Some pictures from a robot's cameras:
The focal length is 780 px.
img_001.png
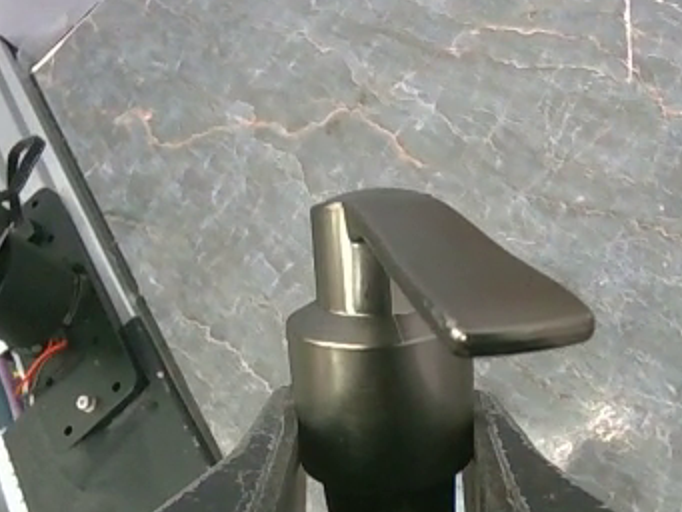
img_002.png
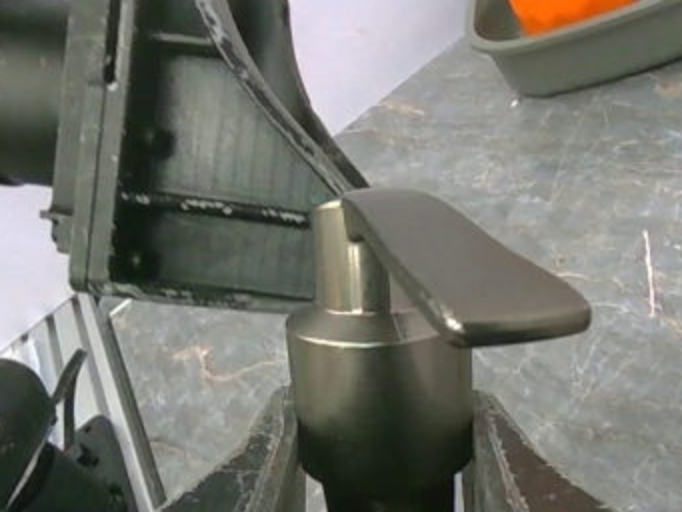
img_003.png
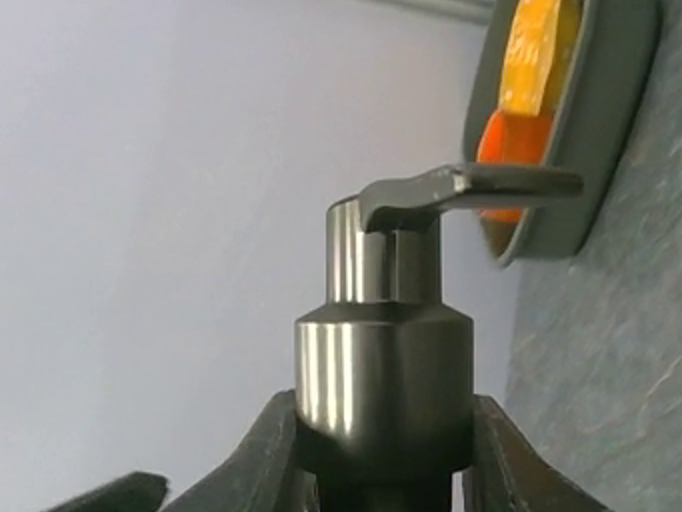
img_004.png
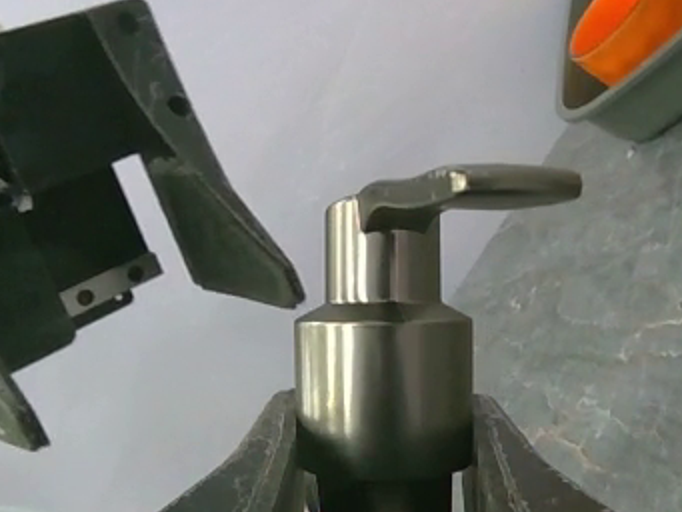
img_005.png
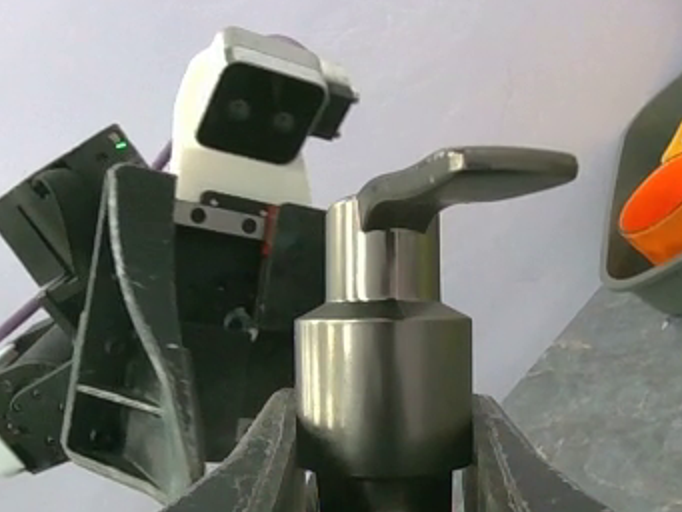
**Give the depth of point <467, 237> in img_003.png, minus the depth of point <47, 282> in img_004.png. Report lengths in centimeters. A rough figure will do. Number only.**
59

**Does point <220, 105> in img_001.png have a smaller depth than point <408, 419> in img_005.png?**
no

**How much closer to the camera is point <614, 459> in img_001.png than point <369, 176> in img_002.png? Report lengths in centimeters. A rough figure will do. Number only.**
33

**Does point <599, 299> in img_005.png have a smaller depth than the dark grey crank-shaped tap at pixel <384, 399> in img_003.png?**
no

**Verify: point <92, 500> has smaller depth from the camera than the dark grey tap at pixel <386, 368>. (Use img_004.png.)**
no

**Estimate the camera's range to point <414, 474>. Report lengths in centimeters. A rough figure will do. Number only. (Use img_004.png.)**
11

